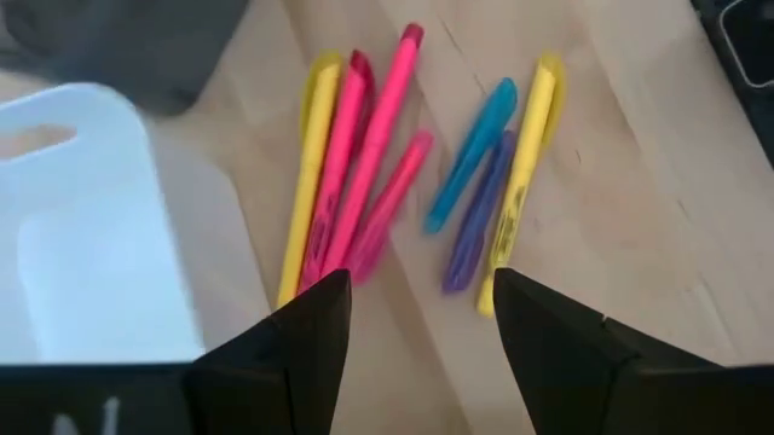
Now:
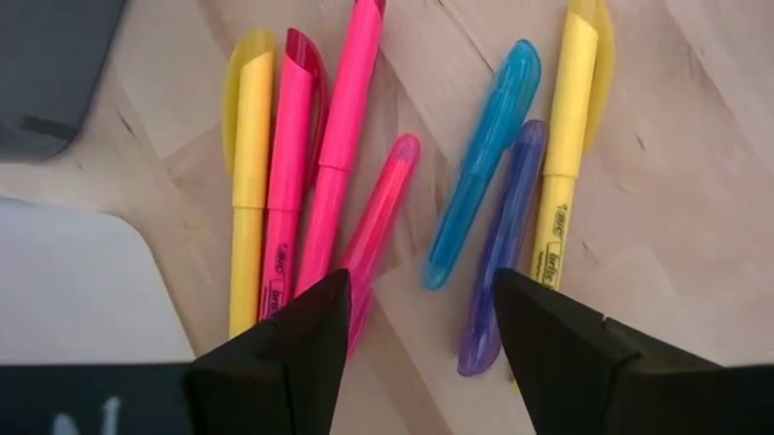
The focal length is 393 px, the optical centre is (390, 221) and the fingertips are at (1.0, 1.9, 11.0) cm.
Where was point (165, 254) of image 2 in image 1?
[244, 191]
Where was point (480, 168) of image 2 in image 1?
[471, 157]
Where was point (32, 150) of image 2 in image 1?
[166, 108]
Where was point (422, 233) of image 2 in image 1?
[427, 197]
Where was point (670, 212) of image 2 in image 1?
[592, 202]
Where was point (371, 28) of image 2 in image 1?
[410, 59]
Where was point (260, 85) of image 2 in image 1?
[329, 86]
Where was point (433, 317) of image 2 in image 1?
[428, 255]
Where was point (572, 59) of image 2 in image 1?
[538, 94]
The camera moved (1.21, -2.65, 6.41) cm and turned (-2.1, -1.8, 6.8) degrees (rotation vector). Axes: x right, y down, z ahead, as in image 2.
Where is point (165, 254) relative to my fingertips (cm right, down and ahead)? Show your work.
Match in image 1: (244, 191)
Lens distortion: small
Without the rotation = (244, 191) rotated by (2.1, 1.8, -6.8) degrees = (254, 194)
Shift in x = 254 − 165 = 89 px
Pixels from centre = 254 − 390 = -136 px
Depth = (focal length × move right − pixels from centre × move ahead) / shift = (393 × 1.21 − (-136) × 6.41) / 89 = (475.53 − (-871.76)) / 89 = 1347.29 / 89 = 15.1 cm
Right of the camera = (x − centre x) × depth / focal length = (165 − 390) × 15.1 / 393 = -8.6 cm
Down from the camera = (y − centre y) × depth / focal length = (254 − 221) × 15.1 / 393 = 1.3 cm
Offset = (right, down, depth) − fingertips = (-8.6, 1.3, 15.1) − (1.0, 1.9, 11.0) = (-9.6, -0.6, 4.1) cm
Between the fingers? no
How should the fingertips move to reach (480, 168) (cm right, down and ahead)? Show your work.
Match in image 1: (471, 157)
Lens distortion: small
Without the rotation = (471, 157) rotated by (2.1, 1.8, -6.8) degrees = (475, 132)
Shift in y = 132 − 168 = -36 px
Pixels from centre = 132 − 221 = -89 px
Depth = (focal length × move down − pixels from centre × move ahead) / shift = (393 × (-2.65) − (-89) × 6.41) / (-36) = (-1041.45 − (-570.49)) / (-36) = -470.96 / (-36) = 13.1 cm
Right of the camera = (x − centre x) × depth / focal length = (480 − 390) × 13.1 / 393 = 3.0 cm
Down from the camera = (y − centre y) × depth / focal length = (168 − 221) × 13.1 / 393 = -1.8 cm
Offset = (right, down, depth) − fingertips = (3.0, -1.8, 13.1) − (1.0, 1.9, 11.0) = (2.0, -3.7, 2.1) cm
Between the fingers? no
